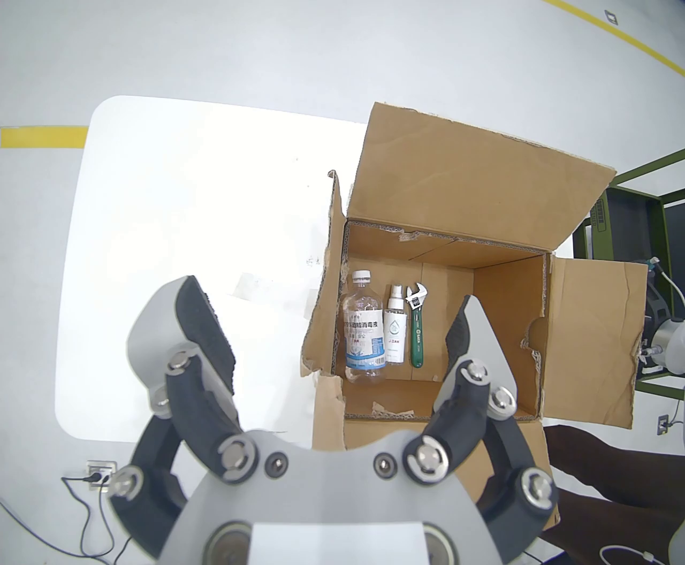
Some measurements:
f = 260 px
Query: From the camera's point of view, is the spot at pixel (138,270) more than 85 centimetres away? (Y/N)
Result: N
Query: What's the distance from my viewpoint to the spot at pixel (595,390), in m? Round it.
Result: 0.32 metres
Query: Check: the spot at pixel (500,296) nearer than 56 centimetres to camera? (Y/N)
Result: Y
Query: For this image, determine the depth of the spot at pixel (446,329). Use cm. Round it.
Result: 49 centimetres
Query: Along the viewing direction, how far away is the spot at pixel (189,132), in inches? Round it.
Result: 17 inches
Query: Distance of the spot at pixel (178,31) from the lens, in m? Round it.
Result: 1.05 metres
